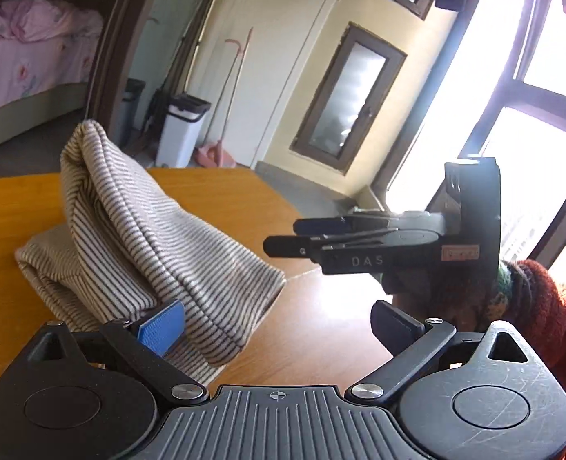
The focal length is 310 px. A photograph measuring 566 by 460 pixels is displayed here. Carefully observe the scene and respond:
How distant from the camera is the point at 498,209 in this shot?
0.168 m

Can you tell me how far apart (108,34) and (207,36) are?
0.908 meters

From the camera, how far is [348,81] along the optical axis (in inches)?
69.82

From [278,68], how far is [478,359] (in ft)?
6.202

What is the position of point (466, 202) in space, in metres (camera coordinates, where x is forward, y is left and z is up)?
(0.179, -0.123, 0.018)

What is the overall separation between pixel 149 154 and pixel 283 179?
2.903 feet

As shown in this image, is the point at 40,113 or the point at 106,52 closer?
the point at 106,52

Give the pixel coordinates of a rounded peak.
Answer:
(86, 143)

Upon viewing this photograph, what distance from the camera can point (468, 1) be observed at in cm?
132.8

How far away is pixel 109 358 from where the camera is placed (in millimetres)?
78

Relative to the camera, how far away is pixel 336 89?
1806 millimetres

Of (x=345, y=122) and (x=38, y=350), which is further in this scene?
(x=345, y=122)

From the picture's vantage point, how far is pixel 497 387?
52 millimetres

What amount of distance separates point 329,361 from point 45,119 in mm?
1850

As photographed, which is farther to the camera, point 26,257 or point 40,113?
point 40,113

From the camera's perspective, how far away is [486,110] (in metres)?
1.179

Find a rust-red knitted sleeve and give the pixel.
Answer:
[553,319]

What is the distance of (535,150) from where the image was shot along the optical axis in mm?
940

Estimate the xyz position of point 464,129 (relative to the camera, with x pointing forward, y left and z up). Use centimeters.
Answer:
(145.0, -102.3, 56.6)
